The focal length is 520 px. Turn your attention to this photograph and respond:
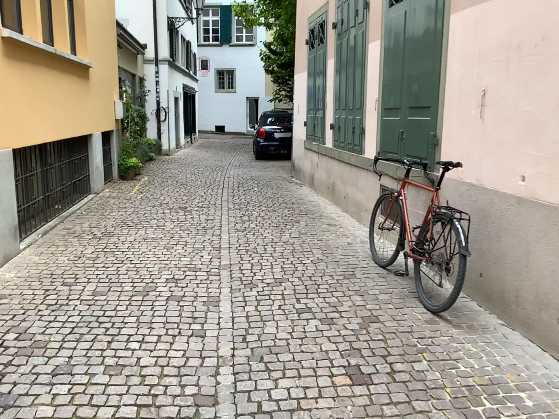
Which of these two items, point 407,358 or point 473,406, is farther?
point 407,358

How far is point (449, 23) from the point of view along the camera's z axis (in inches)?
166

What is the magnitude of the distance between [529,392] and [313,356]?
3.83 ft

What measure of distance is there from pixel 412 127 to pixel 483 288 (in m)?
1.77

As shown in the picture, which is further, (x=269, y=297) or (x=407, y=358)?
(x=269, y=297)

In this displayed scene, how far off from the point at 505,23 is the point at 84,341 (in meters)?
3.43

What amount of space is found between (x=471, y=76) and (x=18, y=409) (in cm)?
363

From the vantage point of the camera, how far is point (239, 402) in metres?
2.64

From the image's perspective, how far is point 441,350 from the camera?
10.4 feet

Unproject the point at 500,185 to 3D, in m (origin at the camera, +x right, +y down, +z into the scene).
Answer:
(1.50, -0.16, 3.55)

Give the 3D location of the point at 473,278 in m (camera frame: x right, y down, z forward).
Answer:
(1.45, 0.52, 3.91)

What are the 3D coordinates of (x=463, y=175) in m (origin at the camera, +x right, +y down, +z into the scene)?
(1.43, -0.26, 4.05)

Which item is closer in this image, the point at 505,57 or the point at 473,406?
the point at 473,406

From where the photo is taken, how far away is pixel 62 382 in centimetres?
272

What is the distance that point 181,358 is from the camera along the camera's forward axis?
10.1 ft

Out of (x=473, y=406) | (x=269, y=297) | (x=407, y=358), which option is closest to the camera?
(x=473, y=406)

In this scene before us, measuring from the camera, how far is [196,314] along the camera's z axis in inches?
146

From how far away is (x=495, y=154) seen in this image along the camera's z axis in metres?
3.60

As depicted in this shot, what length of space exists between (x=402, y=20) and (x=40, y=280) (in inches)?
160

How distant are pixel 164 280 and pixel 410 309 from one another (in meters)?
2.03

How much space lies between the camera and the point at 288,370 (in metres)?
2.95

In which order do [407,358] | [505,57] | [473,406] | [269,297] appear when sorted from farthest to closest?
[269,297]
[505,57]
[407,358]
[473,406]

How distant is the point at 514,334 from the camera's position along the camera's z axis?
3.39m
